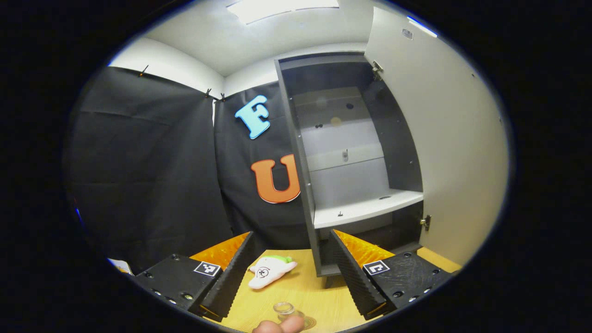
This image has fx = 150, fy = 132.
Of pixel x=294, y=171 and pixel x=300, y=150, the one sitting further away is pixel x=294, y=171.
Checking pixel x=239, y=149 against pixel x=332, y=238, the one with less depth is pixel x=332, y=238.
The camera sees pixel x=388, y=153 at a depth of 50.4 cm.
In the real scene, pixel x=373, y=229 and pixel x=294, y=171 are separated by 51.0 cm, point to point.
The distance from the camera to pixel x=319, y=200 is 58.0 cm.
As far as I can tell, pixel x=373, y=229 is 53.0 cm from the camera.
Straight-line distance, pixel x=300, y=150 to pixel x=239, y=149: 61.1 cm.
